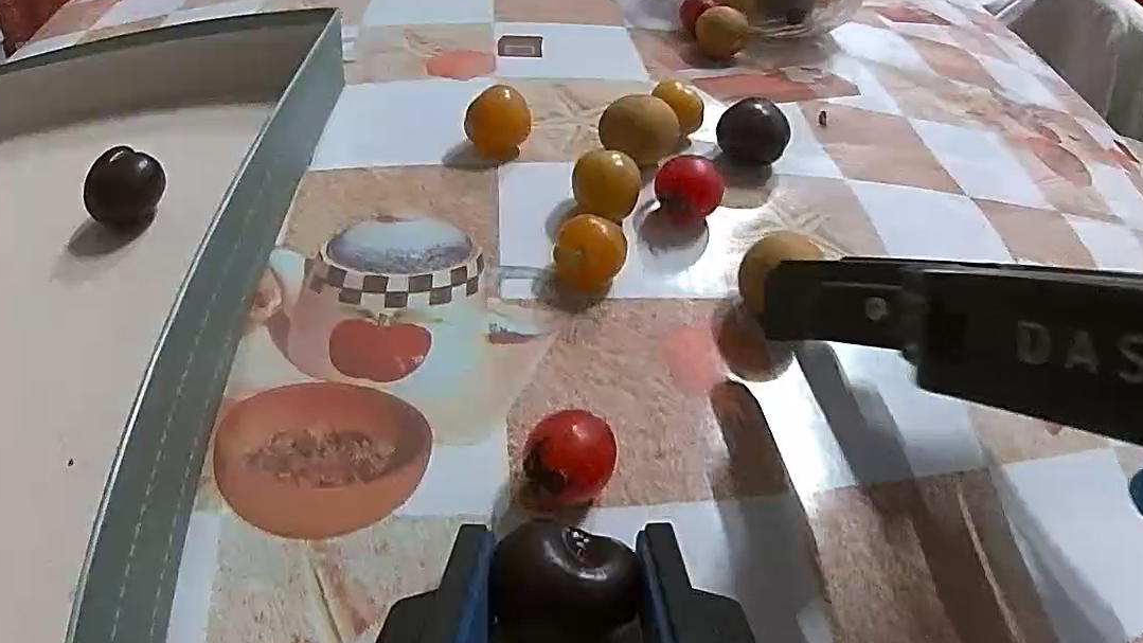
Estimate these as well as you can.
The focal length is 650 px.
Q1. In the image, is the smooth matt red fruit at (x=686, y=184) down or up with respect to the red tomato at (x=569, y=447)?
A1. up

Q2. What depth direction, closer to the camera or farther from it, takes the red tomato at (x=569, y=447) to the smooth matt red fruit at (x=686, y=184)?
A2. farther

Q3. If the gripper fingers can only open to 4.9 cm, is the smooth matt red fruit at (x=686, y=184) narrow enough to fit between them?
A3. Yes

